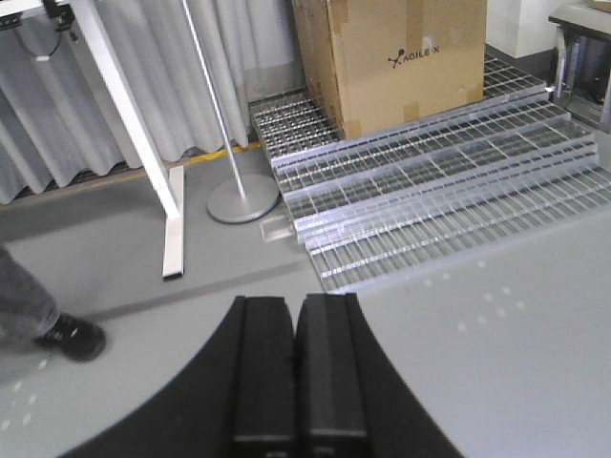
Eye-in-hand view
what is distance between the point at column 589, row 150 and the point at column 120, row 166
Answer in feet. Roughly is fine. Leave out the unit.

6

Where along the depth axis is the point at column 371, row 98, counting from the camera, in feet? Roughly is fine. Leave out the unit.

5

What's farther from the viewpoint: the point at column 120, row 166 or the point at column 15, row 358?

point at column 120, row 166

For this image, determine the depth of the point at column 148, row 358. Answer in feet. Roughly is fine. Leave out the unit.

4

